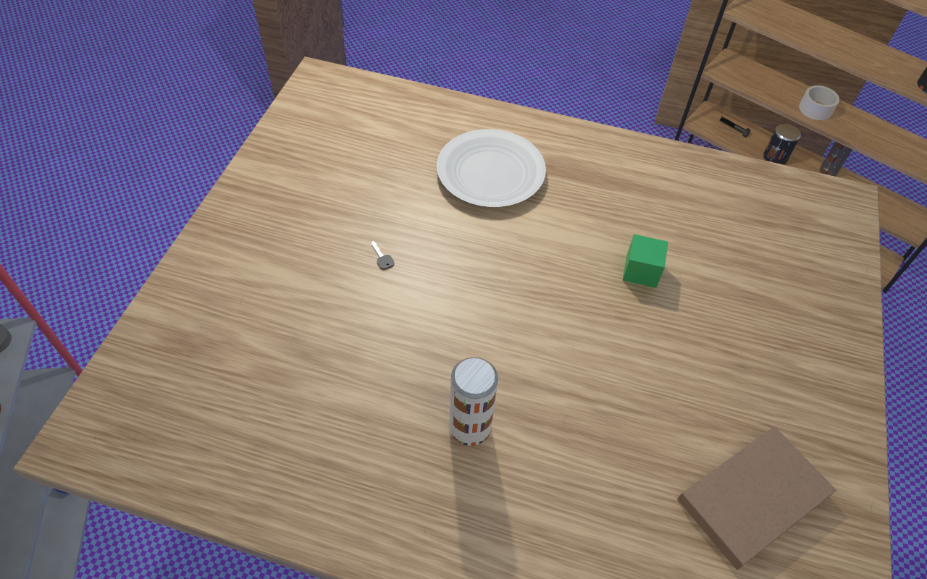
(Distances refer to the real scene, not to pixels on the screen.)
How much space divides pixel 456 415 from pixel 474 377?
6.7 centimetres

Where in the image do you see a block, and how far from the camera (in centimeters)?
(645, 260), 103.6 centimeters

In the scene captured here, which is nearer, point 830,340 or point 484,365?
point 484,365

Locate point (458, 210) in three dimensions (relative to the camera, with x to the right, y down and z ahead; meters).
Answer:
(-0.007, -0.122, 1.146)

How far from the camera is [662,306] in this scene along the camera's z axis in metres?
1.052

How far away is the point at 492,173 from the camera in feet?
3.907

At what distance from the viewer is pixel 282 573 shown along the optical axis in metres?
1.716

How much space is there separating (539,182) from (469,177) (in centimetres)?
11.3

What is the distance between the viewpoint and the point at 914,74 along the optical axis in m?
1.885

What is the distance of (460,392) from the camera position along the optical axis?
0.814m

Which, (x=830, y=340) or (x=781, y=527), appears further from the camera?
(x=830, y=340)

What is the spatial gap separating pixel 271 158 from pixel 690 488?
805mm

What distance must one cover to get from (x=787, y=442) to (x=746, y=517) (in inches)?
4.67

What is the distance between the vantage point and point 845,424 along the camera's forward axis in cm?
95.1

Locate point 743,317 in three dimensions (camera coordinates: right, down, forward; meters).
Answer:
(0.397, 0.040, 1.045)

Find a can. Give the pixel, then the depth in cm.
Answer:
[472,400], 81.5 cm

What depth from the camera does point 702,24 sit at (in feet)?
7.617

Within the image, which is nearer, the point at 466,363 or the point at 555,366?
the point at 466,363

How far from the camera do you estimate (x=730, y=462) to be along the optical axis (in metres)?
0.892
